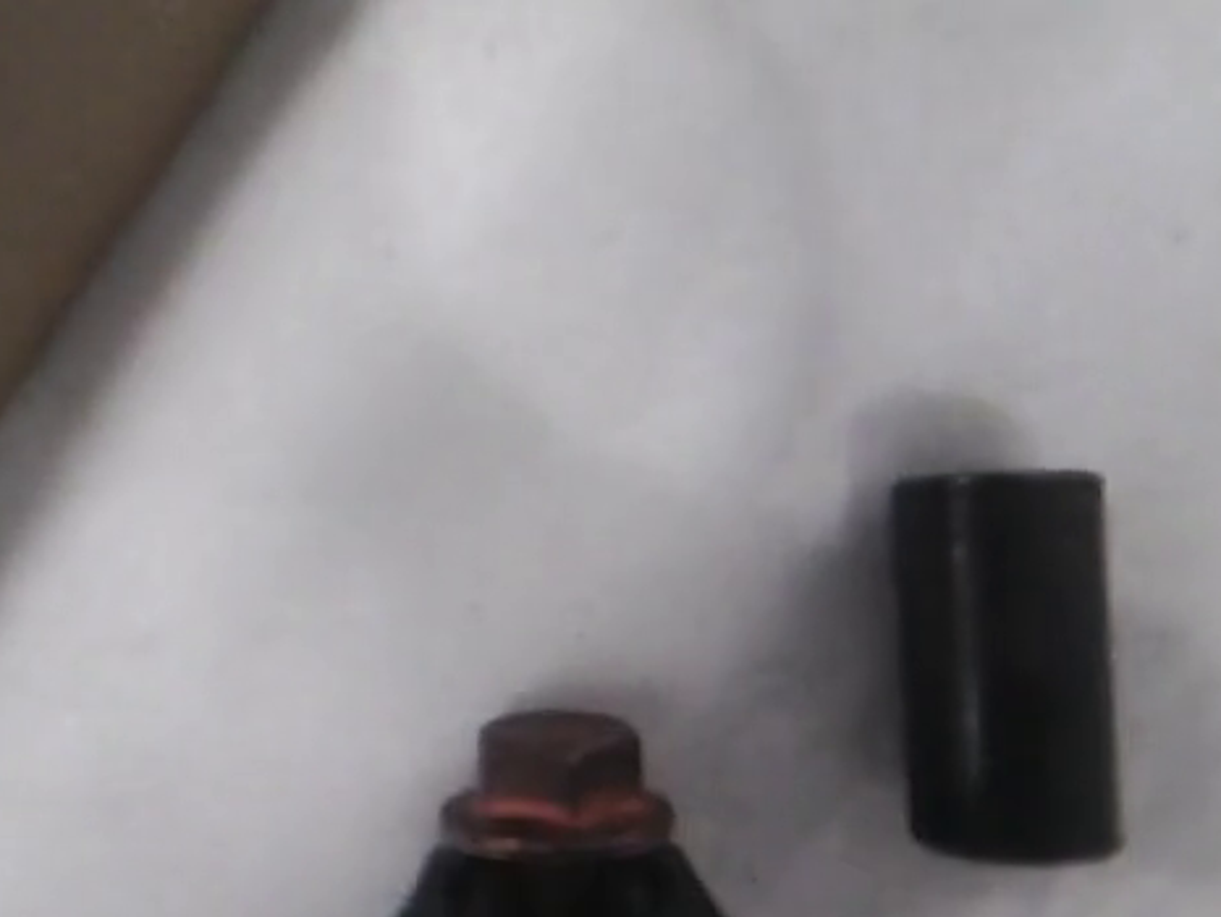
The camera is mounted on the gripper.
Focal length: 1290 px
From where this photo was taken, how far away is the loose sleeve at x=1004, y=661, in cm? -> approximately 11.9 centimeters
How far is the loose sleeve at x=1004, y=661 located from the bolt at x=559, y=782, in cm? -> approximately 4.4 centimeters
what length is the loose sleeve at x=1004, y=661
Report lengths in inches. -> approximately 1.4 inches
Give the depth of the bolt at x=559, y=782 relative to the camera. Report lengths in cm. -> approximately 10.8 centimeters
